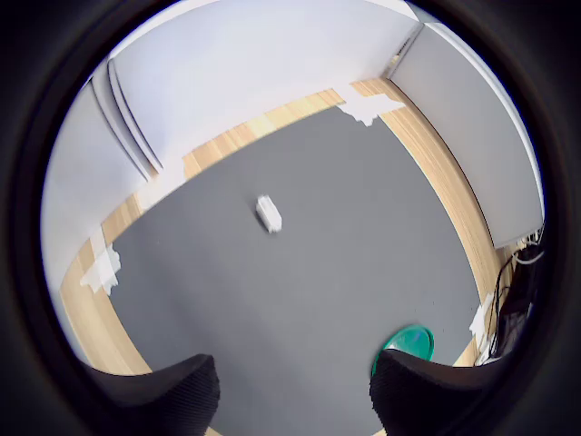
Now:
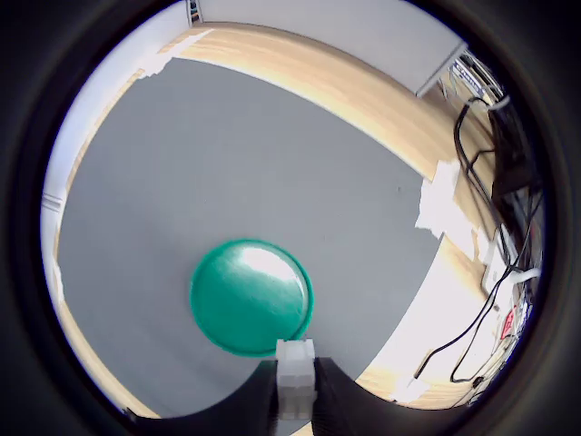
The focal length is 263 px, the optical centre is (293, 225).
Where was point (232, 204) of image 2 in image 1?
[417, 301]
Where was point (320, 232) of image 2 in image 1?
[442, 326]
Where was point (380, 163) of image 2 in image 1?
[470, 293]
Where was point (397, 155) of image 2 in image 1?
[476, 289]
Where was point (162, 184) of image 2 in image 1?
[379, 268]
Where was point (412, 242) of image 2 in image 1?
[464, 336]
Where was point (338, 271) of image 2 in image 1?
[439, 346]
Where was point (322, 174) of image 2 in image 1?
[453, 294]
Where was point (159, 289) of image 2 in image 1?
[349, 347]
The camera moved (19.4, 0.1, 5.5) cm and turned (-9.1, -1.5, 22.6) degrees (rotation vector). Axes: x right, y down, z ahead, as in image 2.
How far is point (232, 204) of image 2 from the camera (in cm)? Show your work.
In image 1: (417, 301)
Lens distortion: too large to triangulate
Depth: about 17.6 cm
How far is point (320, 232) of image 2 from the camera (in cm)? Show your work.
In image 1: (442, 326)
Lens distortion: too large to triangulate
Depth: about 17.7 cm
